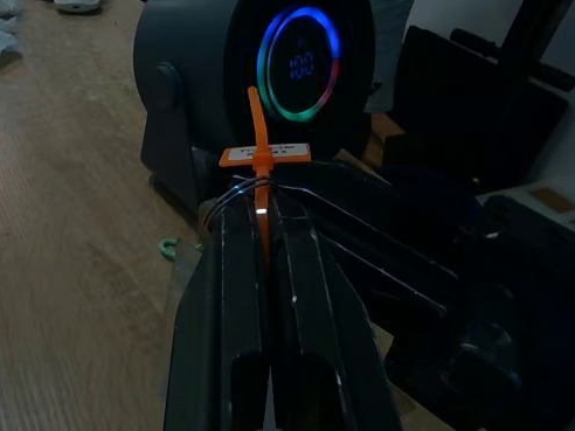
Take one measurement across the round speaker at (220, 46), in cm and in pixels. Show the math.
Physical size ~ 16.4 cm
Opposite edges: (134, 43), (373, 53)
Size in pixels = sqrt((373 - 134)**2 + (53 - 43)**2) = 239 px
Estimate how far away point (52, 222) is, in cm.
32.4
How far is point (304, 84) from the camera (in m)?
0.299
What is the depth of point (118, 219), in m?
0.331
